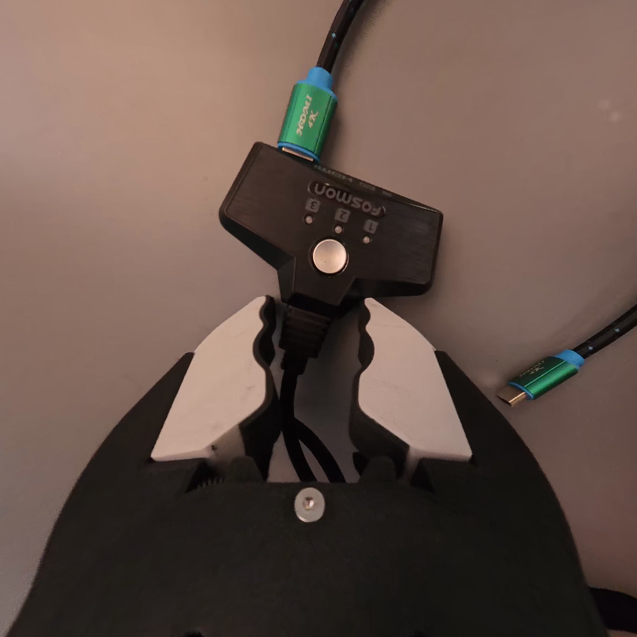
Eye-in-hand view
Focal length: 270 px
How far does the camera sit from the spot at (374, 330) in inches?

Around 4.1 inches.

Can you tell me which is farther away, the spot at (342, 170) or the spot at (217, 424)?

The spot at (342, 170) is further away.

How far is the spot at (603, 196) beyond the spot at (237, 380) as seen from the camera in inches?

It's 1.9 inches farther away.

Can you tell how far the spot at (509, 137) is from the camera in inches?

Around 4.9 inches.

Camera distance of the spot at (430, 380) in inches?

That's 3.2 inches.

